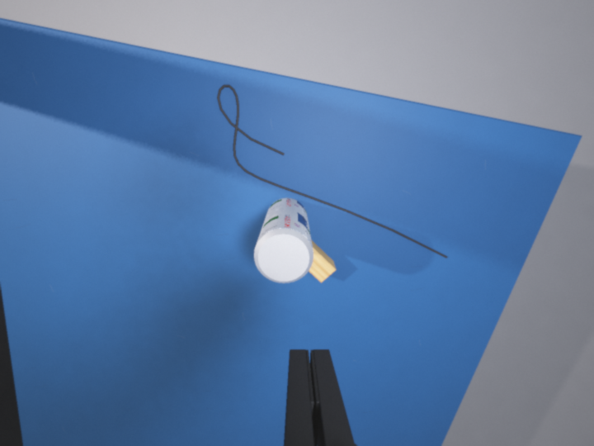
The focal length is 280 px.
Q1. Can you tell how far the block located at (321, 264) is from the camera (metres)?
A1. 0.363 metres

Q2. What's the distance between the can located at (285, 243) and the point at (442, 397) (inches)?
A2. 17.2 inches

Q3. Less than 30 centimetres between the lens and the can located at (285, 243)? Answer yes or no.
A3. yes

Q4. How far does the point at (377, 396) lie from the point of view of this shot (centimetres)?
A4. 46.8 centimetres

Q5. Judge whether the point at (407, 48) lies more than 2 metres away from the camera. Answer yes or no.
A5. no

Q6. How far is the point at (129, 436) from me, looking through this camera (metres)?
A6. 0.488 metres

